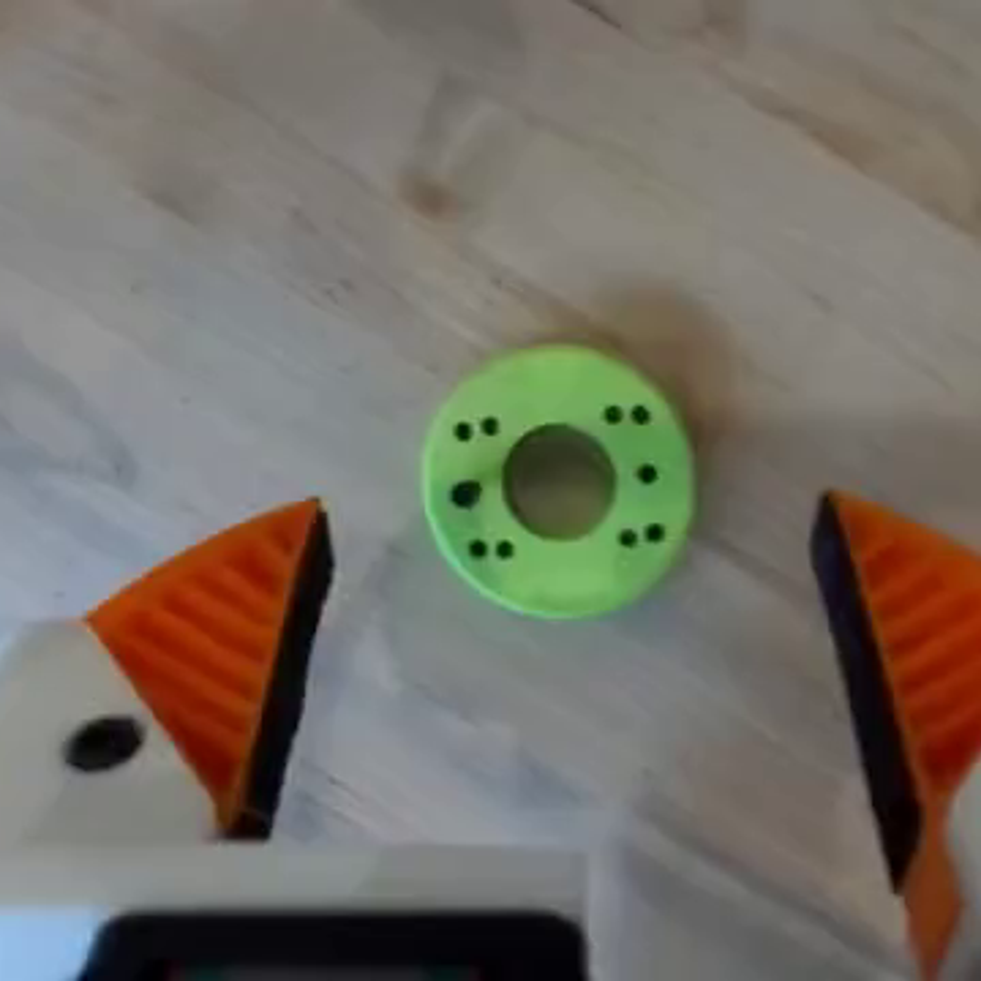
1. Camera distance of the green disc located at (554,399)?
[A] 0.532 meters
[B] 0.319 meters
[B] 0.319 meters
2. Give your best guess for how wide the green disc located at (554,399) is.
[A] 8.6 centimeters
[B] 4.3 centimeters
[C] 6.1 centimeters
[A] 8.6 centimeters
